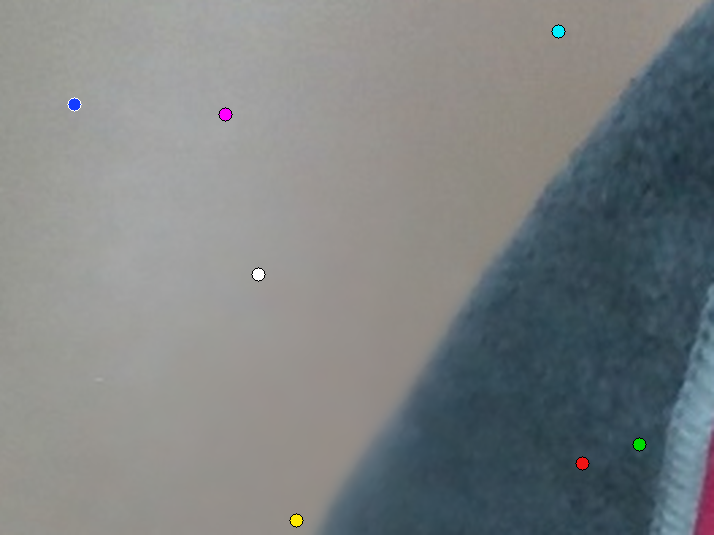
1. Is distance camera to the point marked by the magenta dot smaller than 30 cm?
Nope.
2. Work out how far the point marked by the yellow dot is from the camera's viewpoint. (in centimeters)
Close to 44.6 cm.
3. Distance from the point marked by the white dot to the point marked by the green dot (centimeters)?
That's roughly 41.0 cm.
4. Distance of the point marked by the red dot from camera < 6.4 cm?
Nope.
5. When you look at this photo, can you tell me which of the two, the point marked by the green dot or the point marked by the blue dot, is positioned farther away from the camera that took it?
Probably the point marked by the blue dot.
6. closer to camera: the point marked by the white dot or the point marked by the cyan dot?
The point marked by the white dot is nearer.
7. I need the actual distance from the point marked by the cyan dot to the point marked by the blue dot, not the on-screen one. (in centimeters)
It comes to 33.1 cm.
